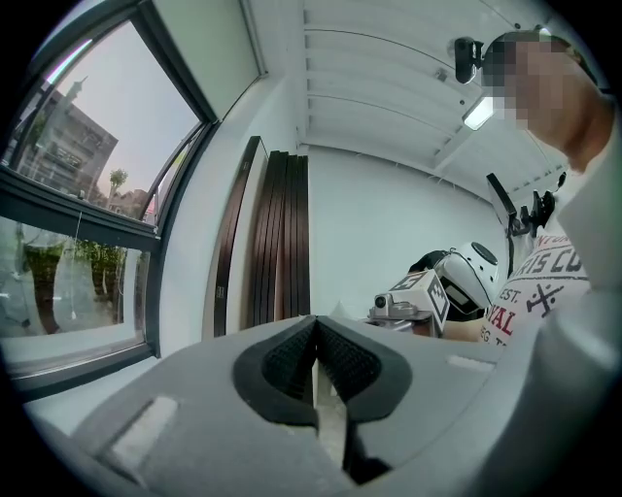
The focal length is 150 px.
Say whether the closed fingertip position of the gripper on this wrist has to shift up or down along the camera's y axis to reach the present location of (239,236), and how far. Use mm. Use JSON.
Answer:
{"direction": "up", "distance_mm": 102}

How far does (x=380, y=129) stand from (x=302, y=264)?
1855mm

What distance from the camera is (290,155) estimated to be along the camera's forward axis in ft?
2.69

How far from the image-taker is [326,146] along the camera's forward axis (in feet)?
5.60

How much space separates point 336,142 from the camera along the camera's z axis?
64.99 inches

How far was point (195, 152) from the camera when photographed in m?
0.63

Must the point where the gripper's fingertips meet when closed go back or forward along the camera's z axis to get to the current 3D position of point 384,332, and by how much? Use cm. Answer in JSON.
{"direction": "back", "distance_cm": 3.5}

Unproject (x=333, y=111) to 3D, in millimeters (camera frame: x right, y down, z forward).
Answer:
(259, -1547, 1308)

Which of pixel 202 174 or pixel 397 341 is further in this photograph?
pixel 202 174

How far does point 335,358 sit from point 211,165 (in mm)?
950

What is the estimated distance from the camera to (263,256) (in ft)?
2.35

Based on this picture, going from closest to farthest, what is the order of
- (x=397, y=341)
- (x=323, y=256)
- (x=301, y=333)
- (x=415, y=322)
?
(x=397, y=341)
(x=301, y=333)
(x=415, y=322)
(x=323, y=256)

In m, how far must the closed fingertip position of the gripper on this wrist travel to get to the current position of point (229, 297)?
0.64

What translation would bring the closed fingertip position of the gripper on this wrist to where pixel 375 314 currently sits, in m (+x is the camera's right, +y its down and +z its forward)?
(0.089, 0.050, 0.089)

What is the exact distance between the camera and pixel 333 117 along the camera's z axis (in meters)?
1.40

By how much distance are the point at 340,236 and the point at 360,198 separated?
0.53m

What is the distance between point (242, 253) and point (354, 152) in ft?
6.34

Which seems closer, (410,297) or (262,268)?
(410,297)

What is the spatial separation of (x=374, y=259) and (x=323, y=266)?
565mm

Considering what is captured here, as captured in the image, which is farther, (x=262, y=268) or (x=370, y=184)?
(x=370, y=184)

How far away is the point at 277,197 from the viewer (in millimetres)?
771

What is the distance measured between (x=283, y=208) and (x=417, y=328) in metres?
0.74

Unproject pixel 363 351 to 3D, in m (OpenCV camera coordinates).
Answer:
(0.026, 0.053, 0.061)

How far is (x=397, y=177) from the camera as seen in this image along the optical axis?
168.8 cm

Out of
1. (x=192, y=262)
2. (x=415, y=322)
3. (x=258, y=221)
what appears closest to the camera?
(x=415, y=322)

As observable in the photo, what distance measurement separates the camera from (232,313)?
61.0 centimetres

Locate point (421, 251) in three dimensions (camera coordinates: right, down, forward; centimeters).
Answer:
(130.9, 6.5, 150.3)
